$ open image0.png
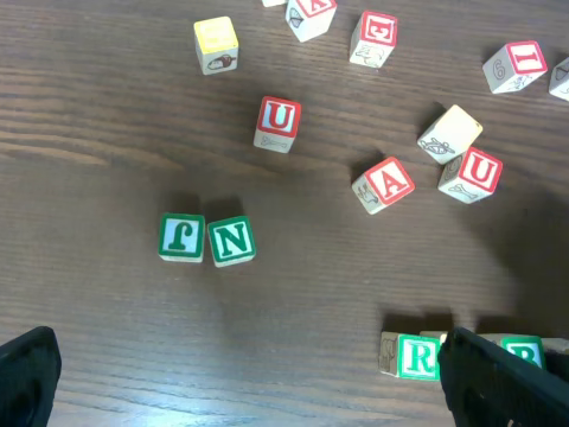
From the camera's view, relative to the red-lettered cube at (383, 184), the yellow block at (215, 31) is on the left.
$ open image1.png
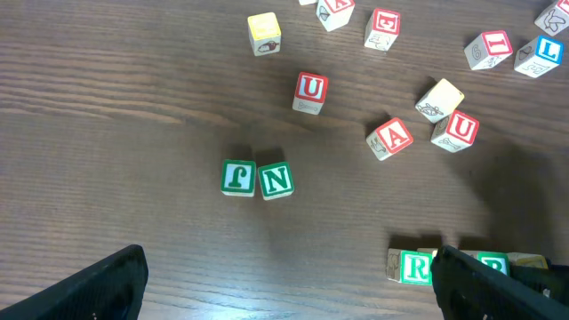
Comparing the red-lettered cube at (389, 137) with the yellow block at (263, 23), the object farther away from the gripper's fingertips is the yellow block.
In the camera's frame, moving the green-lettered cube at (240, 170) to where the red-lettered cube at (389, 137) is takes 14.5 cm to the right, 3.1 cm up and 1.8 cm forward.
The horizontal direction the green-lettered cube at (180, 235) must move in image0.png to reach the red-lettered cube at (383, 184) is right.
